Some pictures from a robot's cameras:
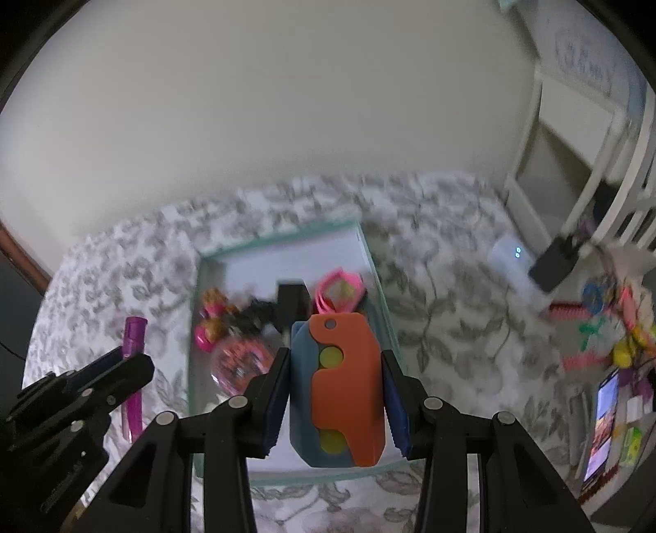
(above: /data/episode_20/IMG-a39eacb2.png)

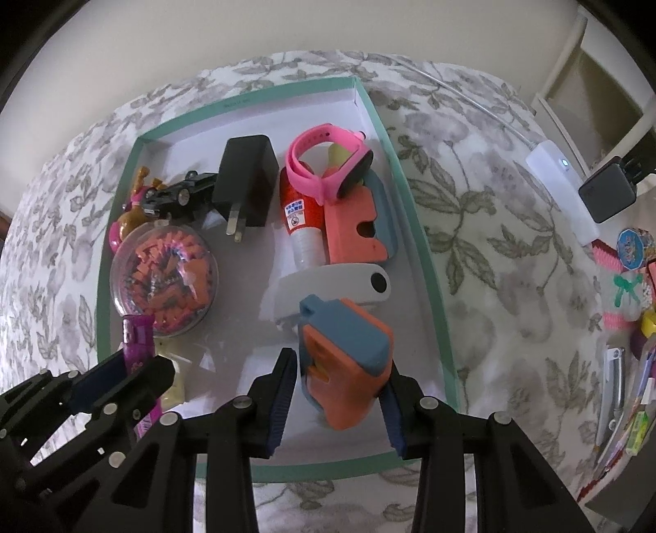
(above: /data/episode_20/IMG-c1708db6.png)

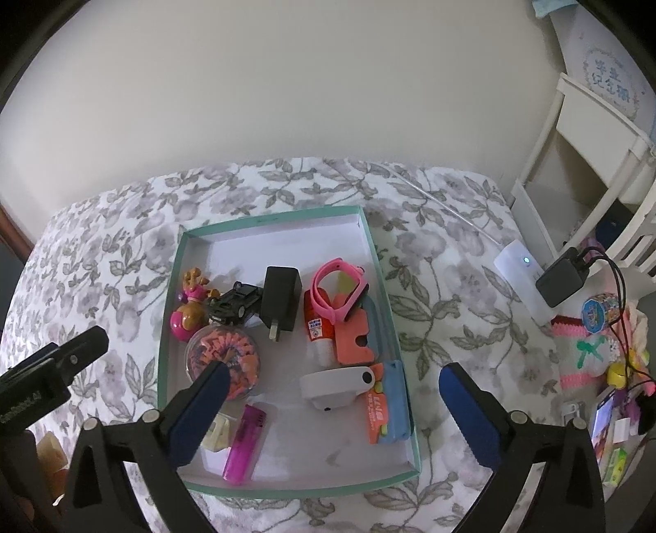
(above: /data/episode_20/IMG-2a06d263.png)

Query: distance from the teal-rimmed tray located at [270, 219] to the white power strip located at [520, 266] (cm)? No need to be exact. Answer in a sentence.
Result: From the teal-rimmed tray located at [270, 219] to the white power strip located at [520, 266] it is 32 cm.
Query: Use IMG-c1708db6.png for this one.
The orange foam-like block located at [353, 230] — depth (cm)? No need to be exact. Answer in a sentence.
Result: The distance from the camera to the orange foam-like block located at [353, 230] is 14 cm.
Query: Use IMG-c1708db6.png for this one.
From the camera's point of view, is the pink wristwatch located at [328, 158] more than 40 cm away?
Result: no
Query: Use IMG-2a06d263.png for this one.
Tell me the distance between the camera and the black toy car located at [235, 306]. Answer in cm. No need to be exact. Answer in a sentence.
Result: The range from the camera to the black toy car located at [235, 306] is 21 cm.
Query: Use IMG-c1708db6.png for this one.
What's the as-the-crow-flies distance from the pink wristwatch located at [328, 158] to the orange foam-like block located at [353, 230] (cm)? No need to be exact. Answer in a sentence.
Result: As the crow flies, the pink wristwatch located at [328, 158] to the orange foam-like block located at [353, 230] is 8 cm.
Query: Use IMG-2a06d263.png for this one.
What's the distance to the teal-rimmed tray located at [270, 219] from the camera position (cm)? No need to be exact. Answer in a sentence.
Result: Relative to the camera, the teal-rimmed tray located at [270, 219] sits at a depth of 29 cm.
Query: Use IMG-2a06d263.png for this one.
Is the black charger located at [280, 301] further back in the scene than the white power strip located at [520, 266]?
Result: no
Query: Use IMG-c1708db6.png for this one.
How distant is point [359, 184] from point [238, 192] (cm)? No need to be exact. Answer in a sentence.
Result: The actual distance between point [238, 192] and point [359, 184] is close to 7 cm.
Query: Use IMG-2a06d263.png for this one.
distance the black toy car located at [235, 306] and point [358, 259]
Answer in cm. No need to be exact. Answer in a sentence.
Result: The real-world distance between the black toy car located at [235, 306] and point [358, 259] is approximately 15 cm.
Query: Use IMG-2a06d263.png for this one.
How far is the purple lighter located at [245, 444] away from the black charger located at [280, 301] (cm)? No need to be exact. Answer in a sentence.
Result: The vector from the purple lighter located at [245, 444] to the black charger located at [280, 301] has a length of 14 cm.
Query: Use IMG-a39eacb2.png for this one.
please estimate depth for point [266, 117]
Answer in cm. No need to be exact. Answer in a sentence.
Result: The camera sees point [266, 117] at a depth of 35 cm.
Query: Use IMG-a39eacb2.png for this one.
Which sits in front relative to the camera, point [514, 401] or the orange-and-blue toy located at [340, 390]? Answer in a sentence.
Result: Between point [514, 401] and the orange-and-blue toy located at [340, 390], the one closer to the camera is the orange-and-blue toy located at [340, 390].
